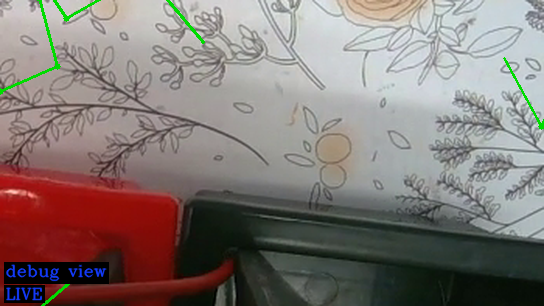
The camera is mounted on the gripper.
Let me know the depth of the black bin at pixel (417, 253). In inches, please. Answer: 5.9 inches
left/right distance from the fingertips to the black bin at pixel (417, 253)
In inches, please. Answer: right 2.3 inches
